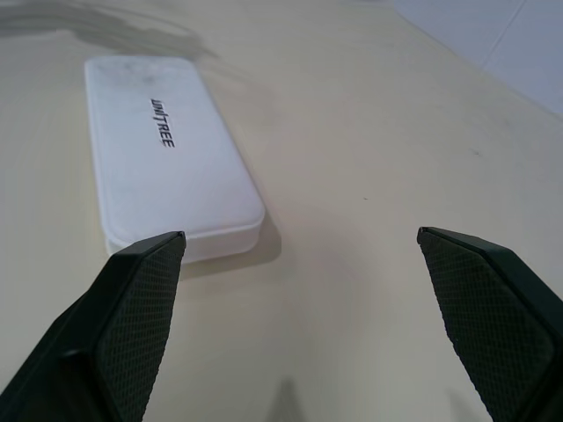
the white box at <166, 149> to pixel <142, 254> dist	5.5 in.
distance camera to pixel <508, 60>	21.4 in.
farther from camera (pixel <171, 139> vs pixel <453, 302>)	Pixel <171, 139>.
